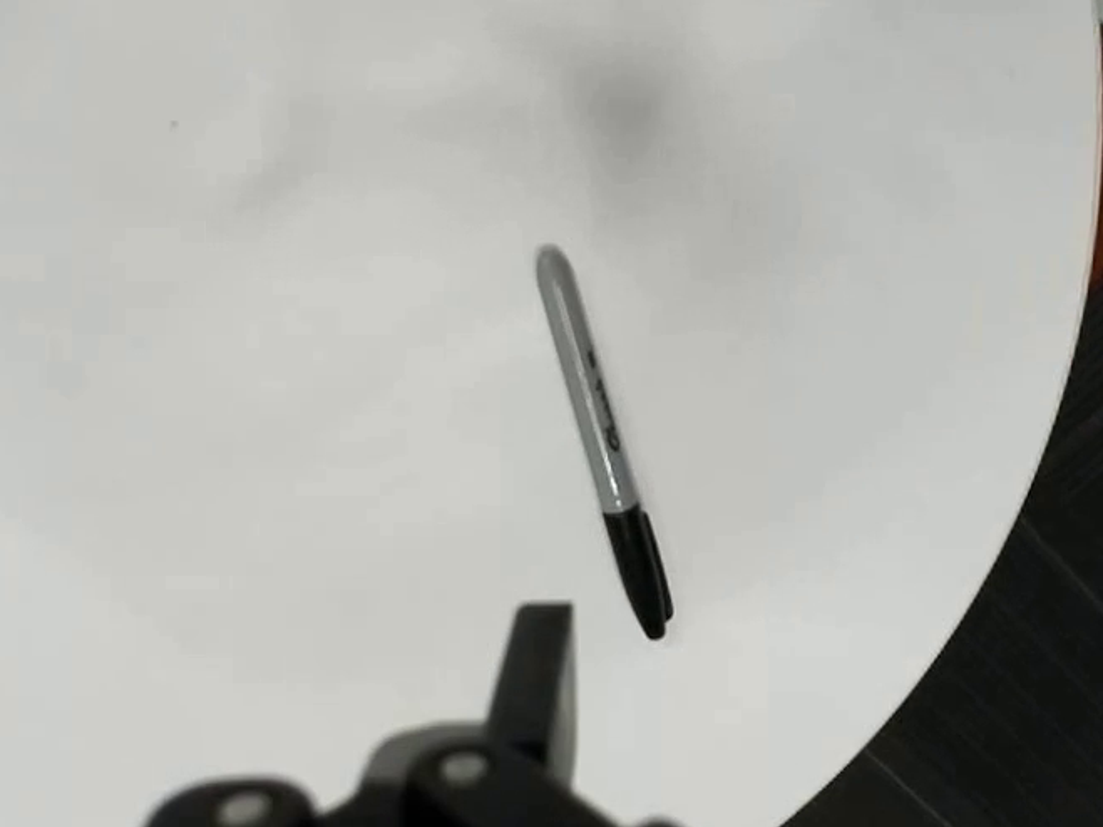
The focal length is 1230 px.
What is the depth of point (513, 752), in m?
0.122
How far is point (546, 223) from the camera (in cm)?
38.4
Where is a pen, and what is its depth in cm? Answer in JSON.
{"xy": [628, 523], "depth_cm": 41.7}
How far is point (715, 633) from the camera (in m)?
0.445
